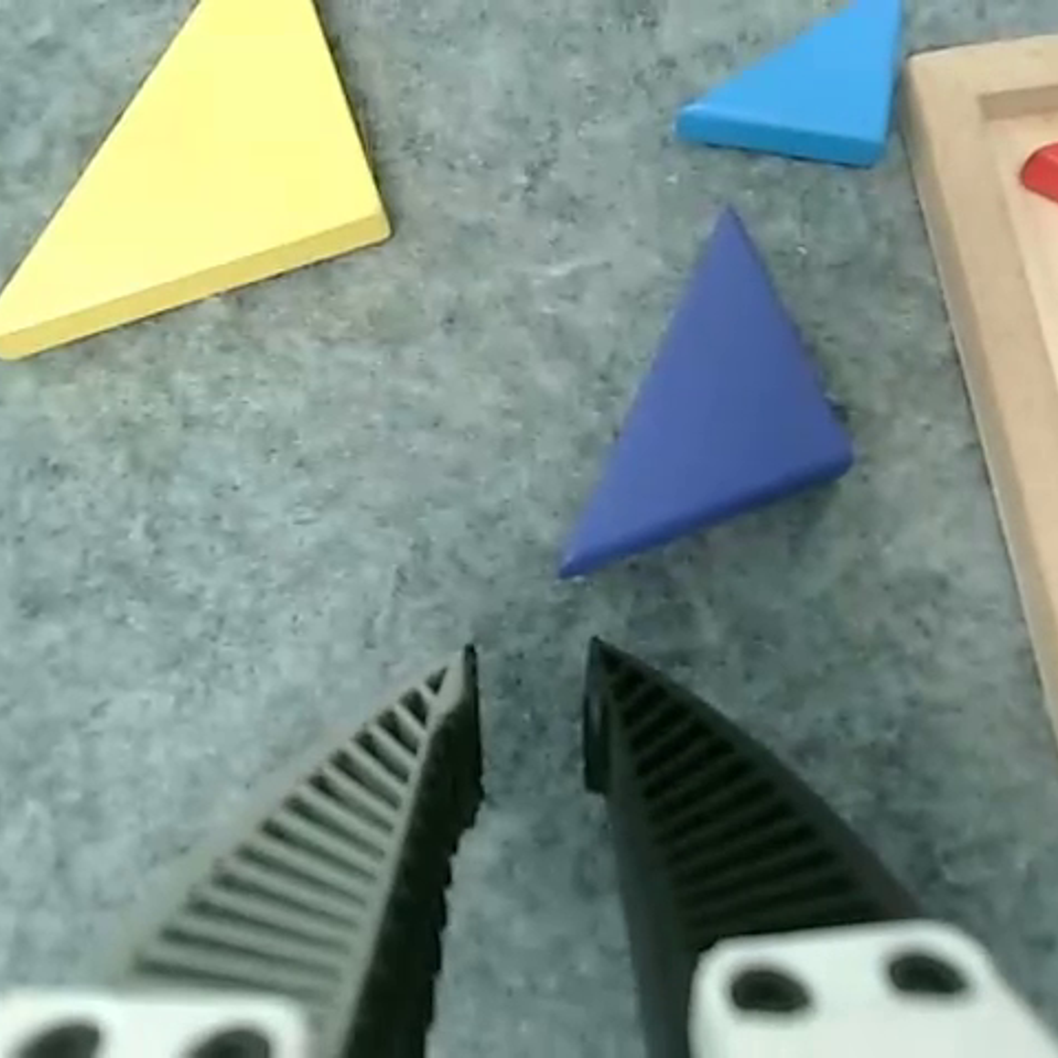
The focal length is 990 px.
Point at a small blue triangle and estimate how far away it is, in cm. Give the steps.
Location: (730, 428)
Edge pixels: (639, 389), (829, 477)
Size in pixels = sqrt((829 - 639)**2 + (477 - 389)**2) = 209 px
True size ~ 3.1 cm
Distance from the camera = focal length * true size / size in pixels = 990 * 3.1 / 209 = 14.7 cm
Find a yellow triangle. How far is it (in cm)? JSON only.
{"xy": [228, 181], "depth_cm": 15.9}
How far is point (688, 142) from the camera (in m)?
0.168
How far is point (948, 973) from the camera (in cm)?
7.5
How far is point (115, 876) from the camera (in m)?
0.139
